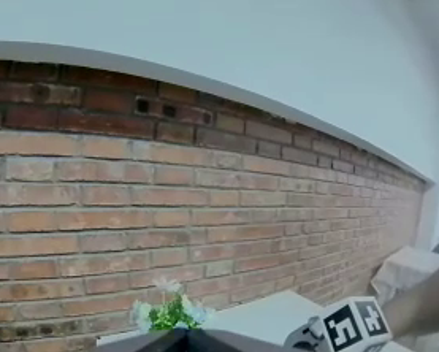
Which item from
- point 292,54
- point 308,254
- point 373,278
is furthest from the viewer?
point 373,278

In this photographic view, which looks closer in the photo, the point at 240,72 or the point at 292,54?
the point at 240,72

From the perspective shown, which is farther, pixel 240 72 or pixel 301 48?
pixel 301 48

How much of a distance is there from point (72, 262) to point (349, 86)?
1144mm

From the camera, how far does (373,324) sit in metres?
0.254

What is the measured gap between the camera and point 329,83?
0.833 m

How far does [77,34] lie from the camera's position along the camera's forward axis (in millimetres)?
371

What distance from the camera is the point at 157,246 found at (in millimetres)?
624

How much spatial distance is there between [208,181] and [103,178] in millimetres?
305

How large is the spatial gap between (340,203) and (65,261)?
3.989 ft

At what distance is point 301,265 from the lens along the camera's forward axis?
102.8cm

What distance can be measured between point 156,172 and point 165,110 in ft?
0.557

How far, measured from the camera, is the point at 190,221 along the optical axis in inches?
27.01

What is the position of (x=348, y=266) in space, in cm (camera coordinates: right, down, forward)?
(78.4, 51.6, 131.6)

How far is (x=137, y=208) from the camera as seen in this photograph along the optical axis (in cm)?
59.0

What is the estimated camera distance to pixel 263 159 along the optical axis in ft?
2.790

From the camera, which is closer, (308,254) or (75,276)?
(75,276)

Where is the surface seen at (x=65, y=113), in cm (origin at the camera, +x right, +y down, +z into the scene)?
(-34.8, -15.8, 48.5)

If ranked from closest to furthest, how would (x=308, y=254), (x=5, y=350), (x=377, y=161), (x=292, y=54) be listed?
(x=5, y=350)
(x=292, y=54)
(x=308, y=254)
(x=377, y=161)

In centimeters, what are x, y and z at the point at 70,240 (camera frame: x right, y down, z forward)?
(-35.5, 14.8, 48.8)

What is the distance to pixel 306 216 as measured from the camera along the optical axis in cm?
101.7

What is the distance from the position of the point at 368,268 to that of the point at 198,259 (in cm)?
145.8

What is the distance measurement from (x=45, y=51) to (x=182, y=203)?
49.8 centimetres
